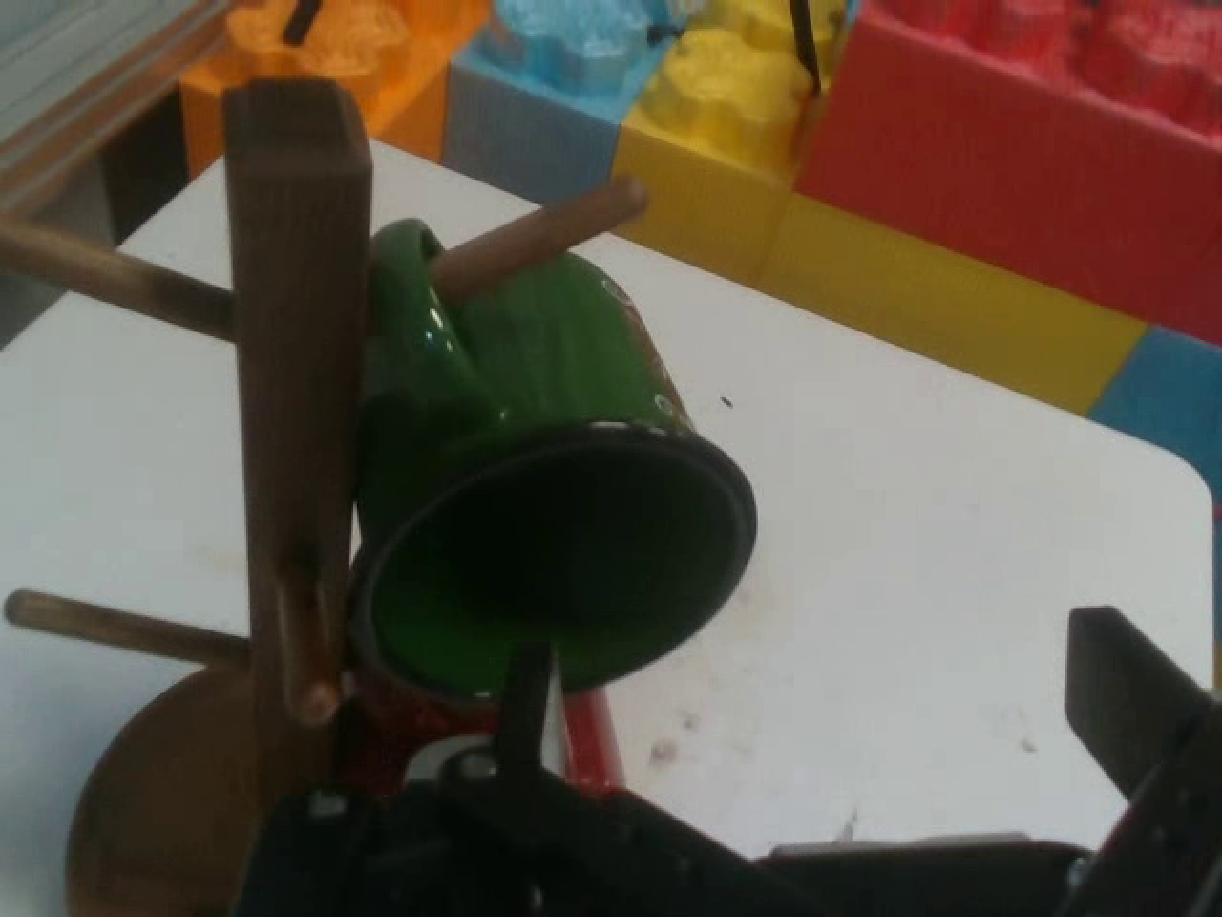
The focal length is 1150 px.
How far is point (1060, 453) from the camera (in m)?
0.640
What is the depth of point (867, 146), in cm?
89.2
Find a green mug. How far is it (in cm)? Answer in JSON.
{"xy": [545, 497], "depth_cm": 29.7}
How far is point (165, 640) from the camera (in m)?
0.299
